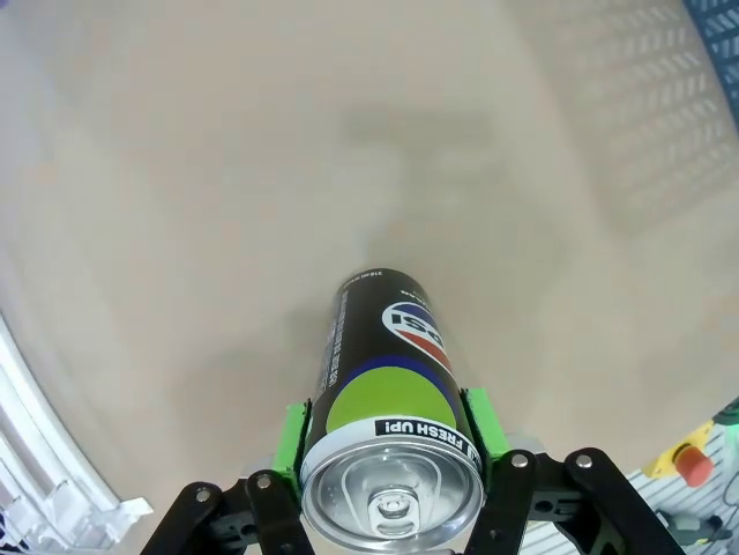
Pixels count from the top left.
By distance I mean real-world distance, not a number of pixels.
The distance of the spot at pixel x=174, y=294 from the spot at pixel x=453, y=202 is about 7 in.
Measured in 3D, the distance from the spot at pixel x=248, y=148 to the spot at pixel x=80, y=266 is 6 in.
The Euclidean distance from the spot at pixel x=404, y=419 to the spot at pixel x=582, y=98 measures 8 in.
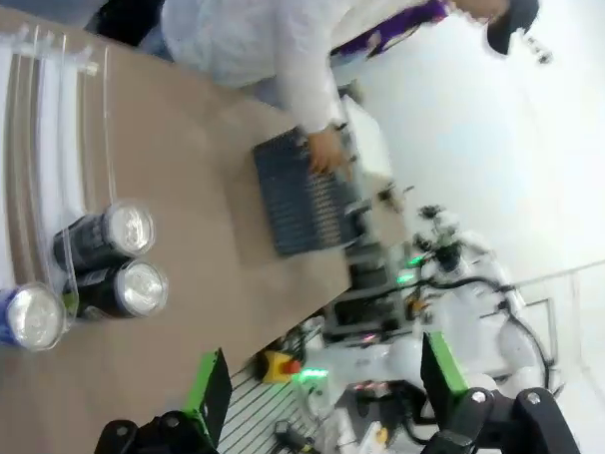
The distance of the spot at pixel x=393, y=152 from the spot at pixel x=514, y=248 is about 75 in.
Measured in 3D, the distance from the spot at pixel x=519, y=144 to the spot at pixel x=395, y=151 is 61 in.
The Euclidean distance from the spot at pixel x=514, y=132 to the spot at pixel x=533, y=279 measures 69 in.
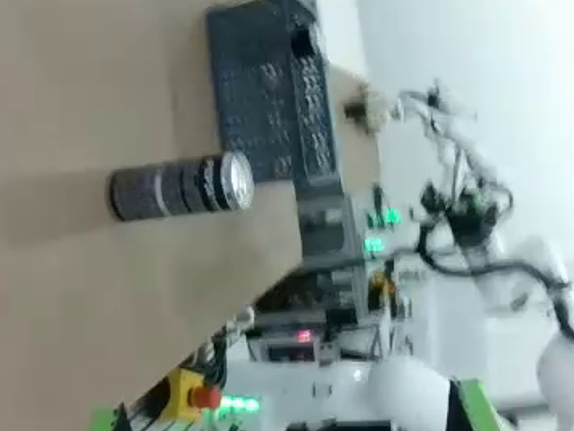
The distance of the spot at pixel x=434, y=378 from the spot at pixel x=76, y=230 is about 26 in.
Measured in 3D, the distance from the spot at pixel x=140, y=415 to the spot at pixel x=113, y=272 is 14 in.
The Euclidean distance from the spot at pixel x=500, y=20 to the spot at pixel x=233, y=357 measures 150 in.
